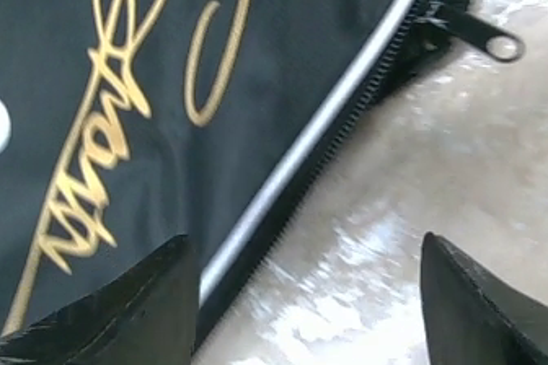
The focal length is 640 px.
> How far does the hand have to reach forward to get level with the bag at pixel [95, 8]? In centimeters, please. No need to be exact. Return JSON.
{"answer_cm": 8}
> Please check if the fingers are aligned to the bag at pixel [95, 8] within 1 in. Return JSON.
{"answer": false}
